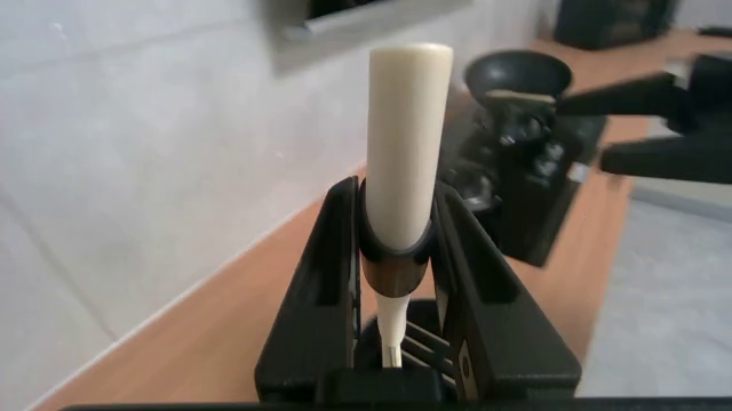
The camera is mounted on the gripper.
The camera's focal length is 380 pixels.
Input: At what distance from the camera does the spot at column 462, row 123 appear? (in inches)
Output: It's about 42.6 inches away.
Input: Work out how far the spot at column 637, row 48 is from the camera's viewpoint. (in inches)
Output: It's roughly 61.7 inches from the lens.
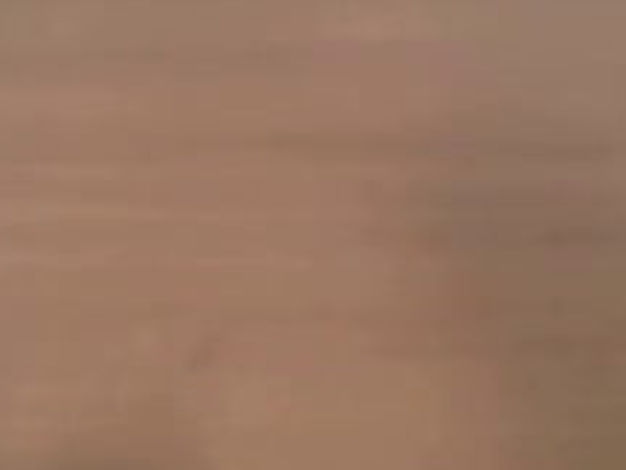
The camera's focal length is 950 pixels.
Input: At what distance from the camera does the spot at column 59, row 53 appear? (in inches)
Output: It's about 23.5 inches away.
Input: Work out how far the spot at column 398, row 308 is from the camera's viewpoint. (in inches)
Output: It's roughly 16.7 inches from the lens.
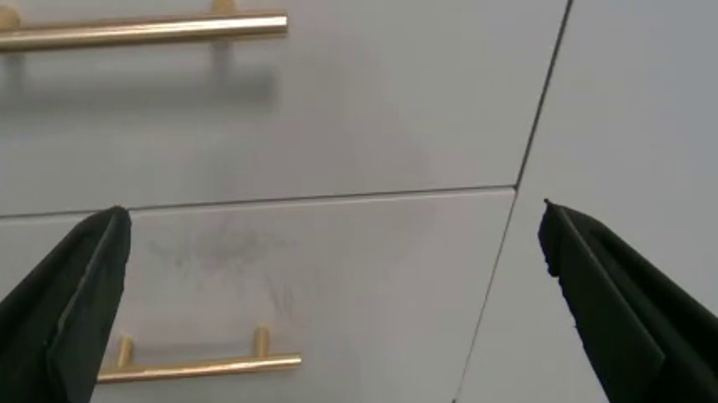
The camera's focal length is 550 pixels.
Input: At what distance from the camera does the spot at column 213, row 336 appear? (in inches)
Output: It's about 13.9 inches away.
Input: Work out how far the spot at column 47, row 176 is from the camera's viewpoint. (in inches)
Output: It's roughly 10.0 inches from the lens.
